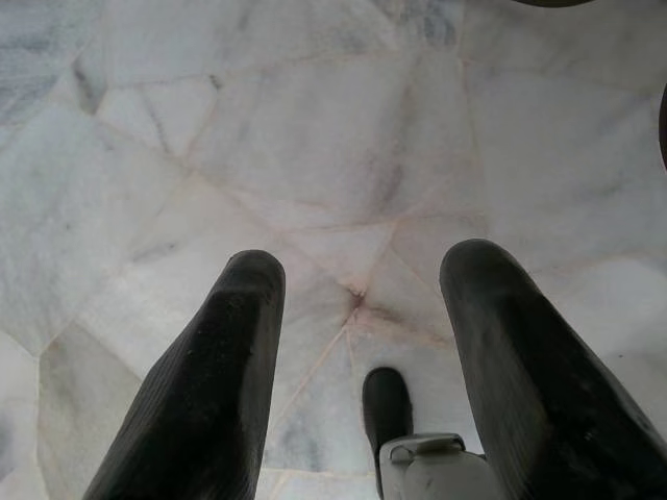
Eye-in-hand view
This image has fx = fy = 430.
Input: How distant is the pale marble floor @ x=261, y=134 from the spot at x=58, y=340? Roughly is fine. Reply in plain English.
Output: My estimate is 470 mm.
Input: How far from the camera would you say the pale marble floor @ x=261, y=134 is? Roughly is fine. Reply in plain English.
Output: Its depth is about 716 mm.
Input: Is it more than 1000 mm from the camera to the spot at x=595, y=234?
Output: No.
